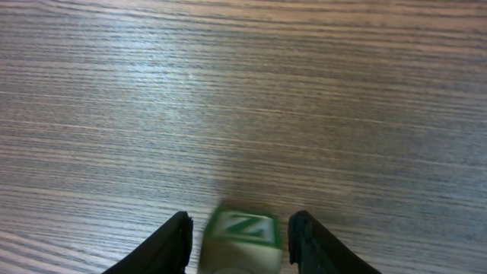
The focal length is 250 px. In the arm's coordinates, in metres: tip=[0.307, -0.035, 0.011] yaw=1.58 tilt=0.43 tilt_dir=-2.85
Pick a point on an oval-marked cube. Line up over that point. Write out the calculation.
Oval-marked cube: at (242, 243)
Where the gripper would land: (242, 225)
Gap right in the image ≈ 0.001 m
Gap up in the image ≈ -0.005 m
Image right, in the arm's axes = (cos(yaw), sin(yaw)) = (cos(1.58), sin(1.58)) = (-0.009, 1.000)
Image up, in the arm's axes = (-sin(yaw), cos(yaw)) = (-1.000, -0.009)
Move = gap right · image right + gap up · image up = 0.001 · (-0.009, 1.000) + (-0.005) · (-1.000, -0.009) = (0.005, 0.001) m
New position = tip + move = (0.307, -0.035) + (0.005, 0.001) = (0.312, -0.034) m
Distance to move = √(0.005² + 0.001²) = 0.005 m
Lined up already (within 0.02 m)? 0.005 < 0.02, so yes
